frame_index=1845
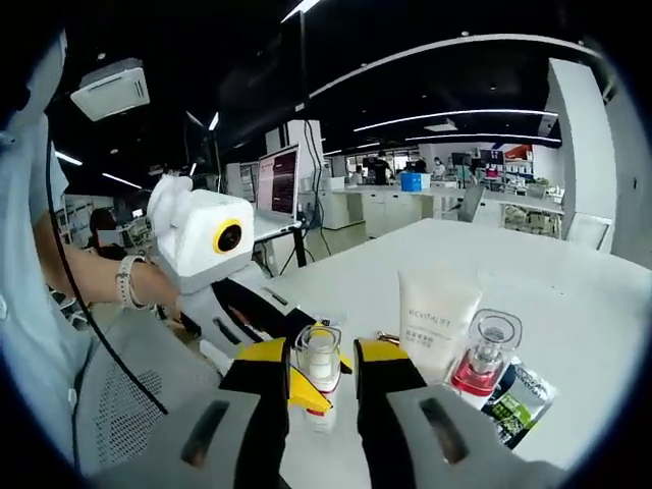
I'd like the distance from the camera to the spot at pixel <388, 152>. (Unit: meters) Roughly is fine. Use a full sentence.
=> The z-distance from the camera to the spot at pixel <388, 152> is 5.1 meters.
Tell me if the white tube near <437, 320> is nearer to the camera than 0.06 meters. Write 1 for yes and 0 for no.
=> 0
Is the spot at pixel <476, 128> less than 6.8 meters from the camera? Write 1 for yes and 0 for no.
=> 1
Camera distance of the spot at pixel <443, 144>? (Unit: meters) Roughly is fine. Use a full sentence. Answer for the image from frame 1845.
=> Judging by eye, the spot at pixel <443, 144> is 4.7 meters from the camera.
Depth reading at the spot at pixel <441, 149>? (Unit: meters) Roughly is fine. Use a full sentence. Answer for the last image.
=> The spot at pixel <441, 149> appears at a camera distance of 4.7 meters.
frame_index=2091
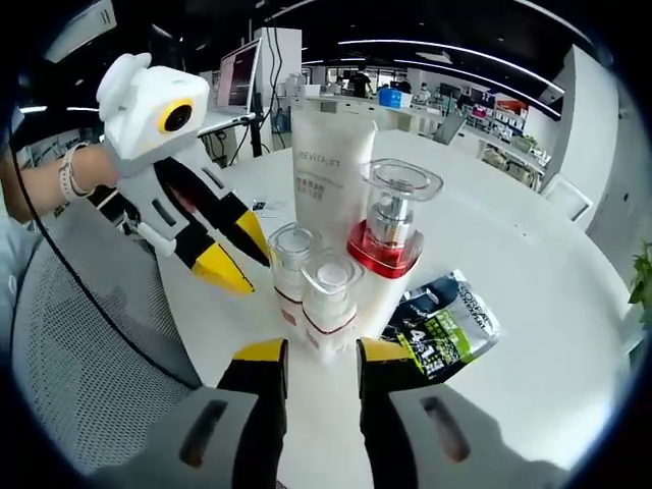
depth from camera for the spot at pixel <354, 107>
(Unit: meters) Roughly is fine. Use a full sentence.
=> In camera coordinates, the spot at pixel <354, 107> has a depth of 2.4 meters.
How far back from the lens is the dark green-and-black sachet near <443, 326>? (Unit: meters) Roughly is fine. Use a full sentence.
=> In this image, the depth of the dark green-and-black sachet near <443, 326> is roughly 0.2 meters.
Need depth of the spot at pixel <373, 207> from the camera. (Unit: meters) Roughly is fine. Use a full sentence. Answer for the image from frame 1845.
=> The camera sees the spot at pixel <373, 207> at a depth of 3.1 meters.
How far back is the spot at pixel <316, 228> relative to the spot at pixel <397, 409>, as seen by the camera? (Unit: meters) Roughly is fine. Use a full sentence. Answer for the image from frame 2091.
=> The camera's distance to the spot at pixel <316, 228> is greater than its distance to the spot at pixel <397, 409> by 0.1 meters.
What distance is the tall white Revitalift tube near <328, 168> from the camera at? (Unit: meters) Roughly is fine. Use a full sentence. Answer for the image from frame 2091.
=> Relative to the camera, the tall white Revitalift tube near <328, 168> sits at a depth of 0.1 meters.
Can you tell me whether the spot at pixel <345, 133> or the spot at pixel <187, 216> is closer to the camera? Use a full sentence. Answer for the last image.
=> Checking the spot at pixel <345, 133> against the spot at pixel <187, 216>, the one with less depth is the spot at pixel <345, 133>.
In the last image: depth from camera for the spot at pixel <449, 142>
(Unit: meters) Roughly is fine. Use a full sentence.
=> Seen from the camera, the spot at pixel <449, 142> lies at a depth of 1.5 meters.
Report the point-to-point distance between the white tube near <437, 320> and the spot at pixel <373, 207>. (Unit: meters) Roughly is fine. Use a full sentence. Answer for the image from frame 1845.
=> The estimated distance from the spot at pixel <373, 207> to the white tube near <437, 320> is 3.1 meters.
